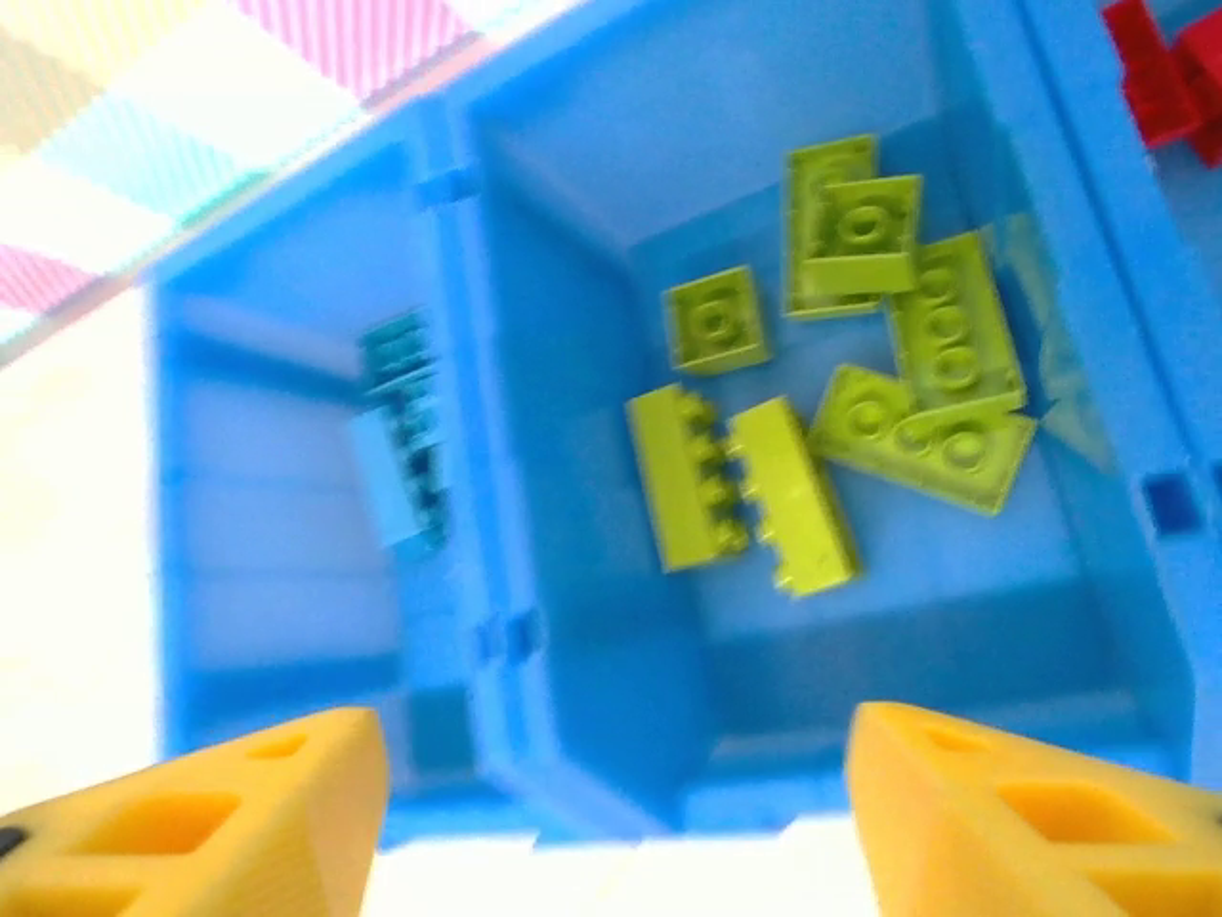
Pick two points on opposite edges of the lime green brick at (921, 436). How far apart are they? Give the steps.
Physical span ≈ 6.4 cm
Edges: (823, 402), (1016, 469)
Apparent span = √((1016 − 823)² + (469 − 402)²) = 204 px
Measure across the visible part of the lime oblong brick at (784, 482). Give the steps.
Physical span ≈ 6.4 cm
Edges: (756, 407), (824, 589)
Apparent span = √((824 − 756)² + (589 − 407)²) = 194 px
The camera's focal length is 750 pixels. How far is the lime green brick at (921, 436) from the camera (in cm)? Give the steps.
Depth = focal length × physical span ÷ apparent span = 750 × 6.4 ÷ 204 = 23.5 cm
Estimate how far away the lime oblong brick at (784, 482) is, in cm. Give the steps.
Depth = focal length × physical span ÷ apparent span = 750 × 6.4 ÷ 194 = 24.7 cm
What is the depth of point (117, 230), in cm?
50.8
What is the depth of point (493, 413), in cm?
20.8
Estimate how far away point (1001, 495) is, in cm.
23.2
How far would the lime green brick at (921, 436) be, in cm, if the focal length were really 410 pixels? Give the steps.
Depth = focal length × physical span ÷ apparent span = 410 × 6.4 ÷ 204 = 12.9 cm
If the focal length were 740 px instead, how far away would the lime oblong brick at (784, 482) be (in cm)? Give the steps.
Depth = focal length × physical span ÷ apparent span = 740 × 6.4 ÷ 194 = 24.4 cm
